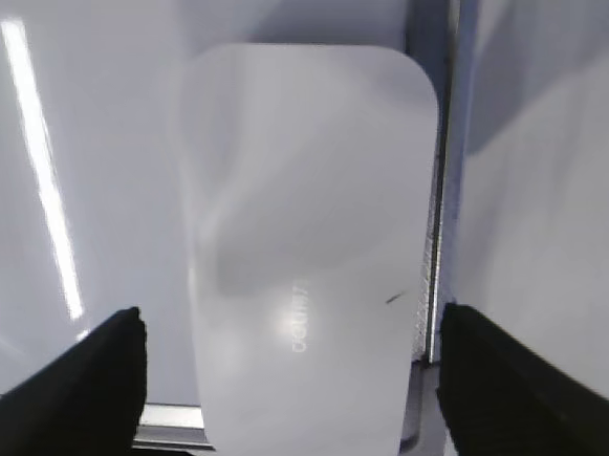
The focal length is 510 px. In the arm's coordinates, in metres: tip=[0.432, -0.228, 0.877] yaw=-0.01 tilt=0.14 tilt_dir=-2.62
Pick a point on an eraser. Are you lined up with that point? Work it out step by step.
Eraser: at (308, 210)
Spot straight below the gripper: (295, 303)
Offset right in the image ≈ 0.003 m
Offset up in the image ≈ 0.025 m
Image right, in the arm's axes = (cos(yaw), sin(yaw)) = (cos(-0.01), sin(-0.01)) = (1.000, -0.010)
Image up, in the arm's axes = (-sin(yaw), cos(yaw)) = (0.010, 1.000)
Move = offset right · image right + offset up · image up = 0.003 · (1.000, -0.010) + 0.025 · (0.010, 1.000) = (0.003, 0.025) m
New position = tip + move = (0.432, -0.228) + (0.003, 0.025) = (0.435, -0.203) m
Distance to move = √(0.003² + 0.025²) = 0.025 m
Lined up (within 0.02 m)? 0.025 ≥ 0.02, so no
